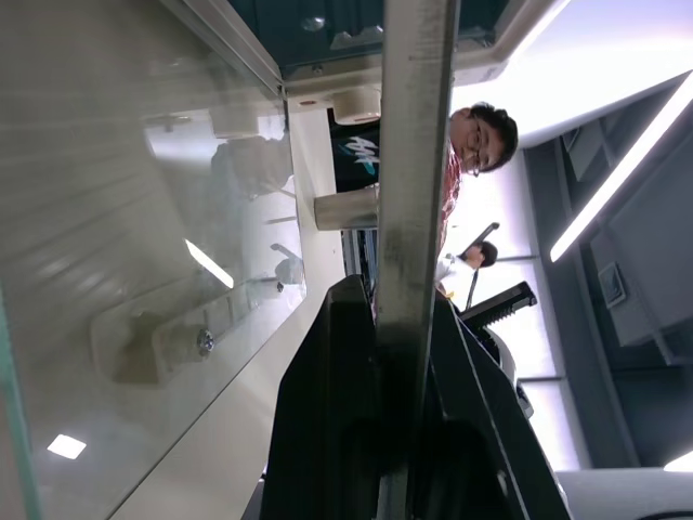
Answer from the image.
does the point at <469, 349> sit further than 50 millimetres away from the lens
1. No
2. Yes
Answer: 2
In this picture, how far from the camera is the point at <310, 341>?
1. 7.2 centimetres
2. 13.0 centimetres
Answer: 1
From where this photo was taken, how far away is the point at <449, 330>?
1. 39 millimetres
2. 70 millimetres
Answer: 2
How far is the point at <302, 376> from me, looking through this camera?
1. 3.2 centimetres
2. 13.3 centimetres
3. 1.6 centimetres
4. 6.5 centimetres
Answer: 4
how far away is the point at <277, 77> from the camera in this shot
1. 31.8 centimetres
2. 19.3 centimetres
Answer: 1
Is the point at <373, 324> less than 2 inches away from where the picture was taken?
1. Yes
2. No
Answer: 2
